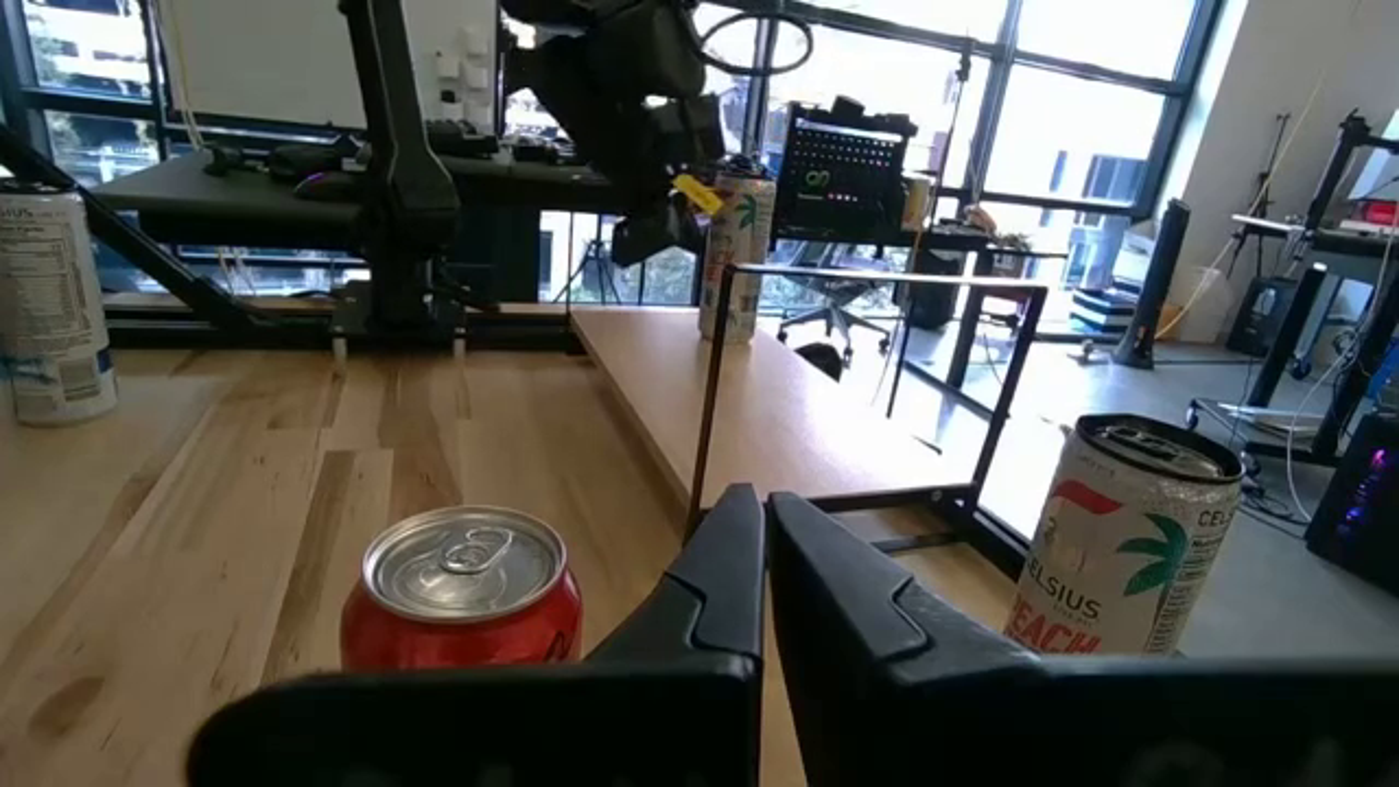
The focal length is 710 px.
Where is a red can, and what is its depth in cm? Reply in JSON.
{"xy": [464, 600], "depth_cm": 18.0}
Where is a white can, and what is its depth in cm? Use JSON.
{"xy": [739, 228], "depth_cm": 65.2}
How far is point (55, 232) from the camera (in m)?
0.442
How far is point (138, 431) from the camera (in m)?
0.481
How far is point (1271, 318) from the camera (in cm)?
470.2
